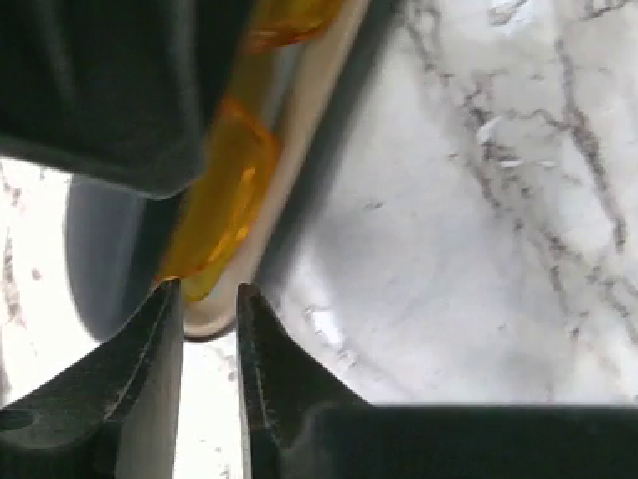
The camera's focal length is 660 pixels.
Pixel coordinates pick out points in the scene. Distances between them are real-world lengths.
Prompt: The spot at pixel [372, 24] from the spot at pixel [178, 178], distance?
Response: roughly 8.0 cm

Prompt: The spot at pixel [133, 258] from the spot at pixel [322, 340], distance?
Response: roughly 6.4 cm

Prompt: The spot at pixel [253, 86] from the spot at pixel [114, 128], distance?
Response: roughly 6.6 cm

